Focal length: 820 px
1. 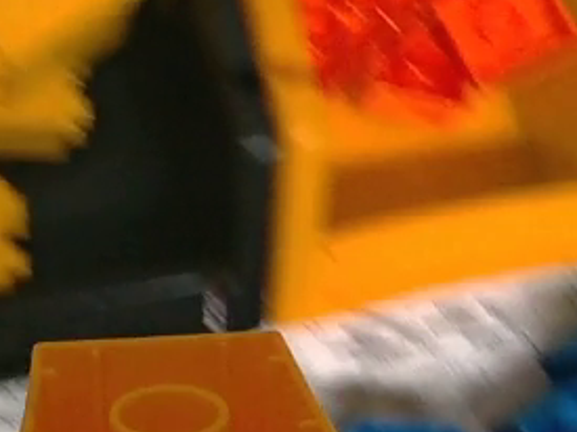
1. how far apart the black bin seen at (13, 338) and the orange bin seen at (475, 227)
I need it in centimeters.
~12.8 cm
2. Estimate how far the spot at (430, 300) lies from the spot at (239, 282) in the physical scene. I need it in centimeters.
~8.8 cm
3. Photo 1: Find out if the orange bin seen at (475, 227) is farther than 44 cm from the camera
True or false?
False
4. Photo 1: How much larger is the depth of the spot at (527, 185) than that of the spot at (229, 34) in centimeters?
~9.9 cm
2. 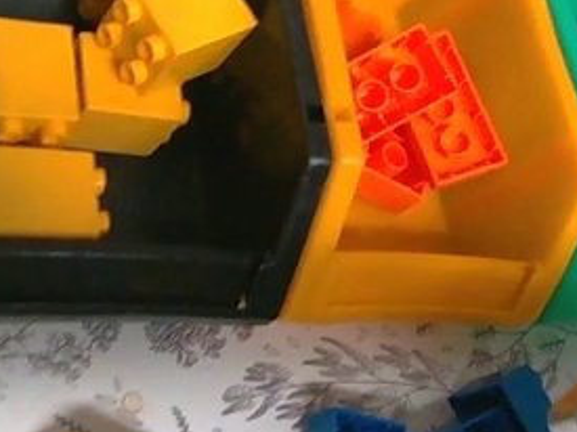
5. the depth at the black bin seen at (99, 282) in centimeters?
~25.4 cm
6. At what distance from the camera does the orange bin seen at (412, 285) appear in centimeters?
~31.4 cm
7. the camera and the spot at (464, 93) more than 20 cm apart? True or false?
True
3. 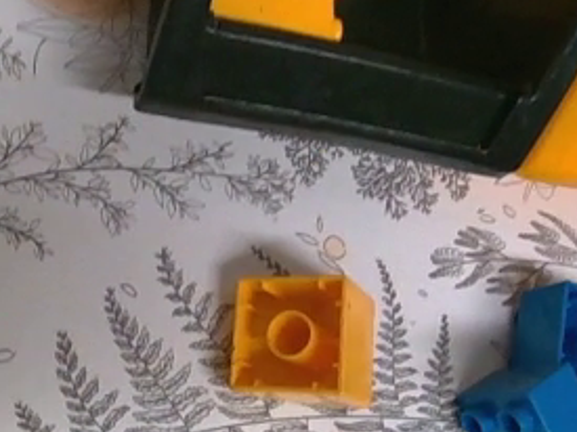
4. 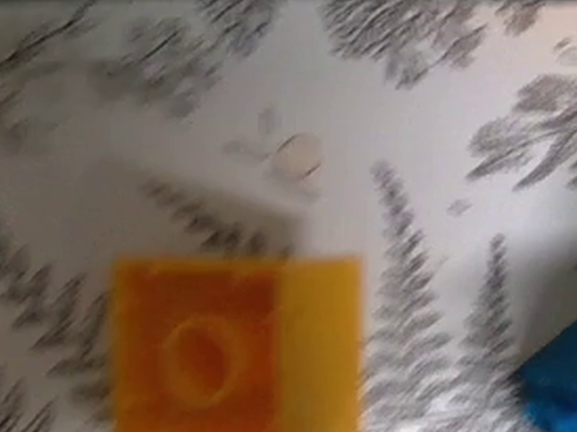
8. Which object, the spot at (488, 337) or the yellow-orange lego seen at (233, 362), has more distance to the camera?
The spot at (488, 337)
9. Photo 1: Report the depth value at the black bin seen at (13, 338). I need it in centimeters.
~19.8 cm
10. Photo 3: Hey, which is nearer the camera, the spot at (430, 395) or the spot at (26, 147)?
The spot at (26, 147)
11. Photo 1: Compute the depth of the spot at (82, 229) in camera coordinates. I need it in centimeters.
~24.5 cm
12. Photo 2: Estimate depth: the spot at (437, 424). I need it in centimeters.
~34.6 cm
